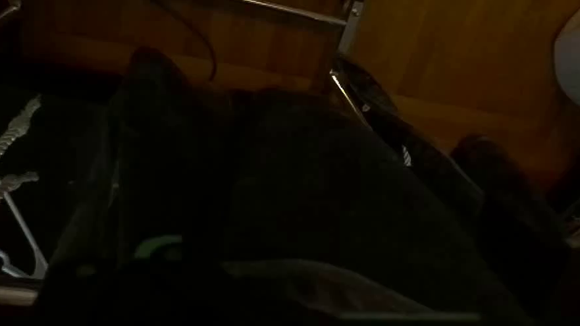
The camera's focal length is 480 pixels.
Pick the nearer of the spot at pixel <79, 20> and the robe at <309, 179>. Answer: the robe at <309, 179>
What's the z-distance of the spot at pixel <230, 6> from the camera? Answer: around 1.158 m
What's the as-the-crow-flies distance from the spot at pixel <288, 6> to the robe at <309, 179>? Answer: around 0.821 m
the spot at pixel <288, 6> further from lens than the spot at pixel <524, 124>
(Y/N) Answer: N
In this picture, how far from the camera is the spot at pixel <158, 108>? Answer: around 0.555 m
